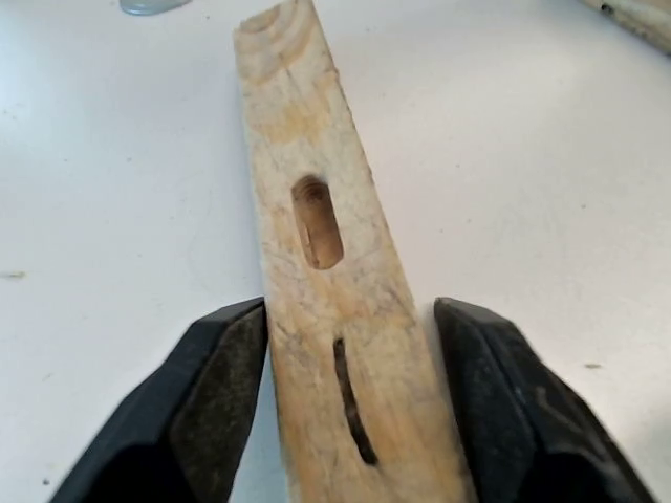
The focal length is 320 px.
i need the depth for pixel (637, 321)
3.6 inches

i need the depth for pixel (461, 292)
4.1 inches

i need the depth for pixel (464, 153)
4.8 inches

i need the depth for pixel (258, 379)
3.4 inches

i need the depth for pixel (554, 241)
4.2 inches

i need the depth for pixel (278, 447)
3.9 inches

